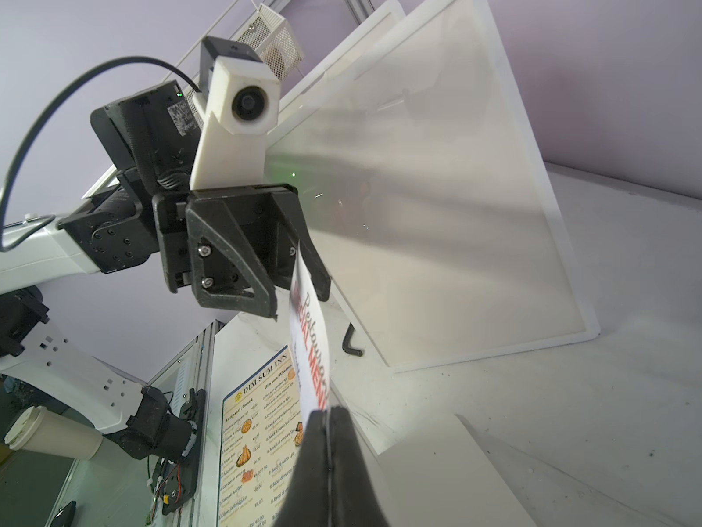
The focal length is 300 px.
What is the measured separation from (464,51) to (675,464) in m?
0.310

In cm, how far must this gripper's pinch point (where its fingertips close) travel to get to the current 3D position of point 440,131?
22.2

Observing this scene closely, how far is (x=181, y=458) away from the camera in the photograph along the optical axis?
0.522 m

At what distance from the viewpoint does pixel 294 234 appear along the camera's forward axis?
184mm

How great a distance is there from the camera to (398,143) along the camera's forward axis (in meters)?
0.255

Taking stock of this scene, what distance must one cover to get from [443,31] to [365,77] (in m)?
0.060

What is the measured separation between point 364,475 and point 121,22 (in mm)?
725

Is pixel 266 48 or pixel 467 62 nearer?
pixel 467 62

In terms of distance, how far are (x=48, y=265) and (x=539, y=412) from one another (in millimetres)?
485

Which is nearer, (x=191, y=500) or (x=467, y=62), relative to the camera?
(x=467, y=62)

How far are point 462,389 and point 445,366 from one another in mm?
31

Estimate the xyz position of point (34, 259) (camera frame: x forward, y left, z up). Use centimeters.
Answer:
(25.8, 30.6, 0.3)

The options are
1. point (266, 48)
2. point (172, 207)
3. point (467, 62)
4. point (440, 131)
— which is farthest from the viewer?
point (266, 48)

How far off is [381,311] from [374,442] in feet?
0.480

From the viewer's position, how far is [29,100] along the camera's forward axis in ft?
1.570

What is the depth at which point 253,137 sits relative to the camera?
7.26 inches

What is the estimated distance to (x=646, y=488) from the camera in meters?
0.234

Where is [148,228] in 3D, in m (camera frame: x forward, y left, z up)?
(0.243, 0.177, 0.029)

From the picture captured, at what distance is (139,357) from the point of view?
2.603 feet

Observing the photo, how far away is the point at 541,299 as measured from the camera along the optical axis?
29.3 centimetres

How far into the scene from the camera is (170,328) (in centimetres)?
78.7

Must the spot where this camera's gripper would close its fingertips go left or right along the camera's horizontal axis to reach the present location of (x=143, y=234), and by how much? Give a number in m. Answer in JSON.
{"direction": "left", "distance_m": 0.175}

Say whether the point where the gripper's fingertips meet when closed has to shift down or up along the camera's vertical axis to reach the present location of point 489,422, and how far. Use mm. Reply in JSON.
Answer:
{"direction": "down", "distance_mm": 97}

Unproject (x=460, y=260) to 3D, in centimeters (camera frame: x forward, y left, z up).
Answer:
(29.5, -10.4, 0.3)

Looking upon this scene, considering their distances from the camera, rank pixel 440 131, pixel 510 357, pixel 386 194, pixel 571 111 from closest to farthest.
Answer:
1. pixel 440 131
2. pixel 386 194
3. pixel 510 357
4. pixel 571 111

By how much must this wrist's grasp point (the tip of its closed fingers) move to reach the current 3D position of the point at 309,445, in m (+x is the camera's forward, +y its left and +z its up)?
(-0.018, 0.003, 0.005)

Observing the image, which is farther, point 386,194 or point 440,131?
point 386,194
